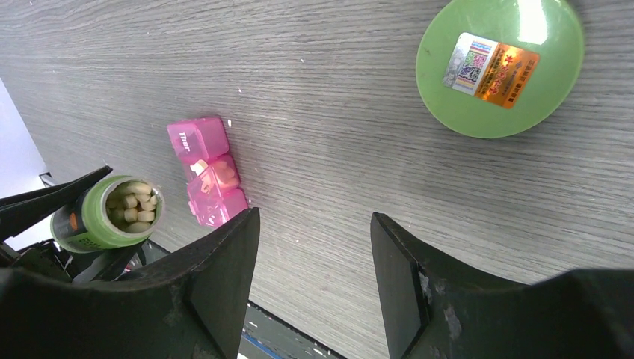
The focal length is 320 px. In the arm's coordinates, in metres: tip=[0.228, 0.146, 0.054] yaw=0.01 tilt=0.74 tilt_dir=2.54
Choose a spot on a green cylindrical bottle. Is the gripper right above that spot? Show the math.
Green cylindrical bottle: at (84, 231)
Spot straight below the gripper: (359, 182)
Gap right in the image ≈ -0.149 m
Gap up in the image ≈ -0.046 m
Image right, in the arm's axes = (cos(yaw), sin(yaw)) = (cos(0.01), sin(0.01)) = (1.000, 0.010)
Image up, in the arm's axes = (-sin(yaw), cos(yaw)) = (-0.010, 1.000)
Move = gap right · image right + gap up · image up = -0.149 · (1.000, 0.010) + (-0.046) · (-0.010, 1.000) = (-0.149, -0.047) m
New position = tip + move = (0.228, 0.146) + (-0.149, -0.047) = (0.079, 0.099) m
Distance to move = √((-0.149)² + (-0.047)²) = 0.156 m
Lined up (within 0.02 m)? 0.156 ≥ 0.02, so no
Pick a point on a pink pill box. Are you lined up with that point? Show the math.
Pink pill box: at (199, 140)
Spot straight below the gripper: (359, 182)
Gap right in the image ≈ -0.110 m
Gap up in the image ≈ 0.006 m
Image right, in the arm's axes = (cos(yaw), sin(yaw)) = (cos(0.01), sin(0.01)) = (1.000, 0.010)
Image up, in the arm's axes = (-sin(yaw), cos(yaw)) = (-0.010, 1.000)
Move = gap right · image right + gap up · image up = -0.110 · (1.000, 0.010) + 0.006 · (-0.010, 1.000) = (-0.110, 0.005) m
New position = tip + move = (0.228, 0.146) + (-0.110, 0.005) = (0.118, 0.151) m
Distance to move = √((-0.110)² + 0.005²) = 0.110 m
Lined up (within 0.02 m)? 0.110 ≥ 0.02, so no
